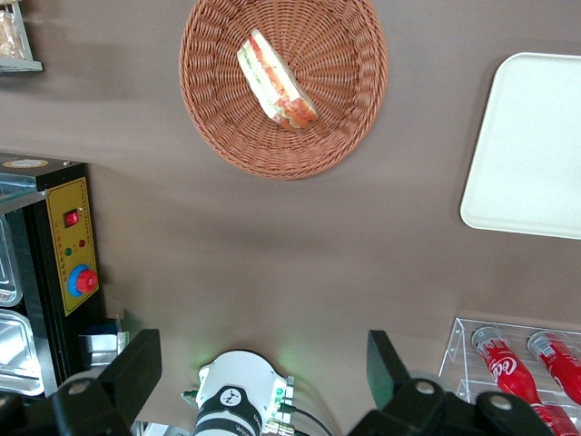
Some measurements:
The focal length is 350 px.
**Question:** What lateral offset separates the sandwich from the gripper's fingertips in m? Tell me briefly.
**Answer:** From here, 0.005 metres right.

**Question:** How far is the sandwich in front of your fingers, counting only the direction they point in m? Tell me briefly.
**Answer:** Looks like 0.299 metres.

